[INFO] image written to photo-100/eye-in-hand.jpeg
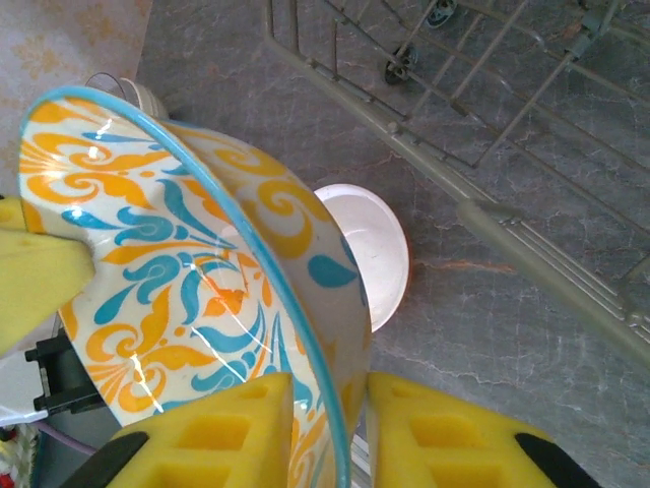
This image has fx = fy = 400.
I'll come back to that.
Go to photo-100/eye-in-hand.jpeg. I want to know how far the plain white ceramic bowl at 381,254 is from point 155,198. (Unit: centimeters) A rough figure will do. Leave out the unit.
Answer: 23
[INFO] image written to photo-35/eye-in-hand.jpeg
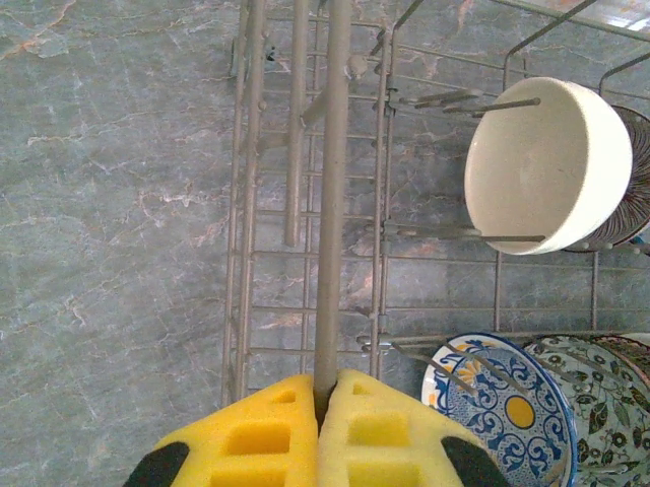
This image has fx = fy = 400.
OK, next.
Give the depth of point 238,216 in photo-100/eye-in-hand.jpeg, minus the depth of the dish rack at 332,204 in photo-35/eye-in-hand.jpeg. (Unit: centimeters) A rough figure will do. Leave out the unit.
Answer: -2
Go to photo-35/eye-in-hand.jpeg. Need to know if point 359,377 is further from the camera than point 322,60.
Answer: no
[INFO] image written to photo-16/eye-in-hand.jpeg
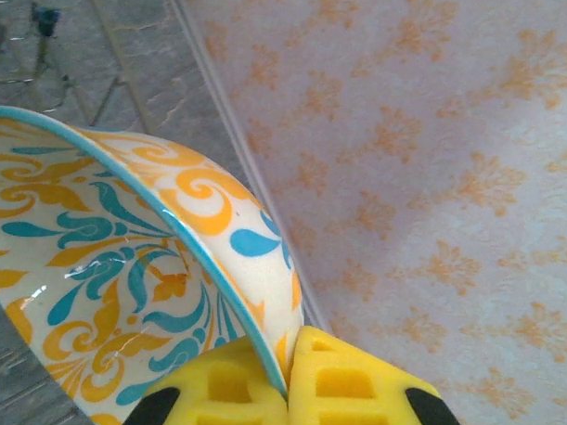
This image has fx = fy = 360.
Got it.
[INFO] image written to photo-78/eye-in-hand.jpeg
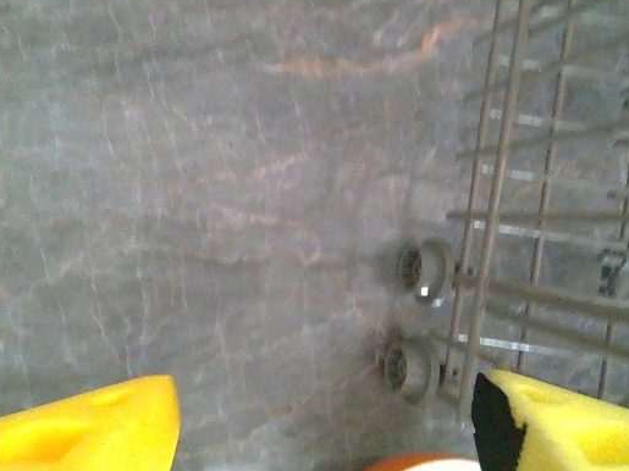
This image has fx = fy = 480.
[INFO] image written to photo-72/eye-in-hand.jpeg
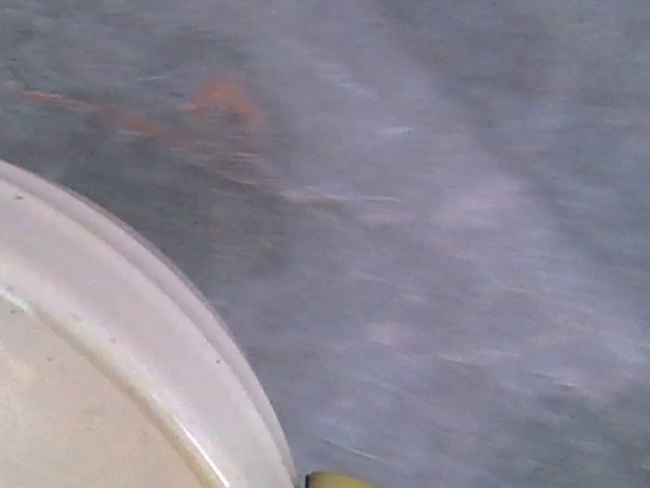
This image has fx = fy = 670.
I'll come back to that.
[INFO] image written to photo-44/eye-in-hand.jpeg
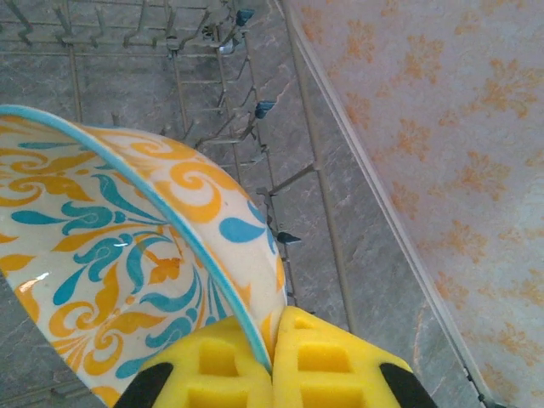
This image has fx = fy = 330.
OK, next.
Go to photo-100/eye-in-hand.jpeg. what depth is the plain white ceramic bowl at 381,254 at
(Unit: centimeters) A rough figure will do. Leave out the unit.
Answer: 33
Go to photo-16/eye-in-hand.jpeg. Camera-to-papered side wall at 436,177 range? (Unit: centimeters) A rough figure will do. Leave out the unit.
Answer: 33
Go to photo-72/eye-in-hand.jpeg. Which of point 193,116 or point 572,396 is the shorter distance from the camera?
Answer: point 193,116
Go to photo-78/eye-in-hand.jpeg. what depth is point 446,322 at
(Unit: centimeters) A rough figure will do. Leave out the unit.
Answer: 28
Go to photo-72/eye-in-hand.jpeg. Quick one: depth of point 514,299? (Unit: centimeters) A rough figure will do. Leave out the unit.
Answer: 20
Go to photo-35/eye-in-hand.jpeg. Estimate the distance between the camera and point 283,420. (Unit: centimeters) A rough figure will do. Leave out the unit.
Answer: 7
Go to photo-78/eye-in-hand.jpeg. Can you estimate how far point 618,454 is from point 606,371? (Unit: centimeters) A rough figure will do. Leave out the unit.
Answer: 29
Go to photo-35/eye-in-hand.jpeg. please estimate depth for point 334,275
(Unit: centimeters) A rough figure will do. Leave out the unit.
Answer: 8
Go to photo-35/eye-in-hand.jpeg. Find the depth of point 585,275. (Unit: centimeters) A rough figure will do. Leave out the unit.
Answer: 41
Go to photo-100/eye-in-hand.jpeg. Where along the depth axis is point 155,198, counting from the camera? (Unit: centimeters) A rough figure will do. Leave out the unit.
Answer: 13
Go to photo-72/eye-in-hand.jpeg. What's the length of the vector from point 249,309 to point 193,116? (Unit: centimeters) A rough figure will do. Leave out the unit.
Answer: 5
